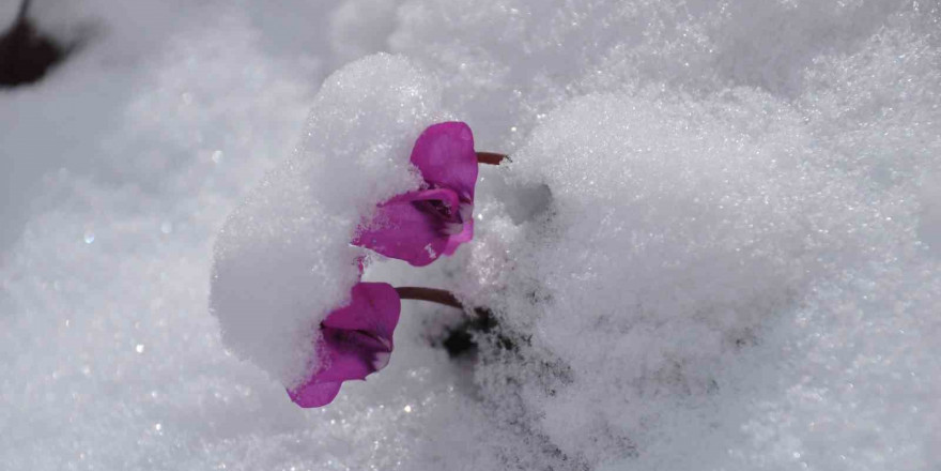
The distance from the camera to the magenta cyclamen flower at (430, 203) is 15cm.
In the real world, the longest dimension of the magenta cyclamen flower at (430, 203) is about 2cm.
